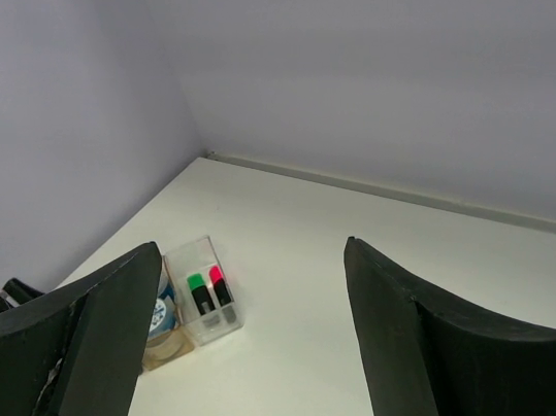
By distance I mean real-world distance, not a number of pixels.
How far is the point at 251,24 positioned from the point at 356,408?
2.015 ft

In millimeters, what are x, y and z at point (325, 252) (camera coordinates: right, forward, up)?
(79, 691, -75)

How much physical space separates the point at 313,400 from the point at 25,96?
0.652m

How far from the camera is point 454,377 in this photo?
65mm

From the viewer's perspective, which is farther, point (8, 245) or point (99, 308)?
point (8, 245)

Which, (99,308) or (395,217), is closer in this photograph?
(99,308)

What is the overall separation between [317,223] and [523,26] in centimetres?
42.2

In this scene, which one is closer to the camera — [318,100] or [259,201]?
[318,100]

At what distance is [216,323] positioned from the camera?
0.590m

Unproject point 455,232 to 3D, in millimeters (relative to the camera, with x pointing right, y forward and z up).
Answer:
(285, 663, -39)

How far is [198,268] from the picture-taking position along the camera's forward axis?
28.12 inches

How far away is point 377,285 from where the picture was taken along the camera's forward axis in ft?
0.354

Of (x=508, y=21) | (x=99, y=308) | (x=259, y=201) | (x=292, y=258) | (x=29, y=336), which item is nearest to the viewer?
(x=29, y=336)

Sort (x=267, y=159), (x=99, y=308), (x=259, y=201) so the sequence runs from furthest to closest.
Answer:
(x=267, y=159) > (x=259, y=201) > (x=99, y=308)

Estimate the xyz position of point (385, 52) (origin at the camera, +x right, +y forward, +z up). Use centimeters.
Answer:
(16.0, 60.3, 23.3)

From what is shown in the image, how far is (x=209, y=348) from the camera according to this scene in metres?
0.600

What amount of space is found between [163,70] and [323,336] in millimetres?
647

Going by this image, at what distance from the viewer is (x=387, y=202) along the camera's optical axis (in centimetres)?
74.6

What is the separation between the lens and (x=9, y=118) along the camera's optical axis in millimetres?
653

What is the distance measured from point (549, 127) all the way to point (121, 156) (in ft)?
2.467

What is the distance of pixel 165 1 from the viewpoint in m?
0.769

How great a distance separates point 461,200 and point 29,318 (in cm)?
72.8

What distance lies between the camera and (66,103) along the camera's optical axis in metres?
0.721
